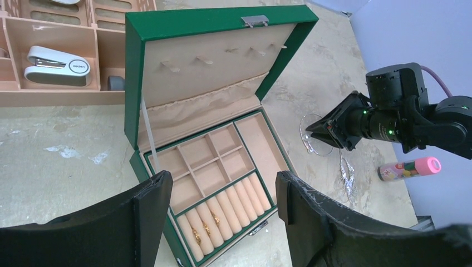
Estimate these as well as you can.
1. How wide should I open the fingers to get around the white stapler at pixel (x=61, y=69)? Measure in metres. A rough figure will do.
0.04
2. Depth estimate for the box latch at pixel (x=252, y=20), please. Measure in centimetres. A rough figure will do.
22
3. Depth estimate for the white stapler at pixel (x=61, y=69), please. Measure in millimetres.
286
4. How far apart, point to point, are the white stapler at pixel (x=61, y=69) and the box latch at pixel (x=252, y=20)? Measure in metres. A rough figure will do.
0.24
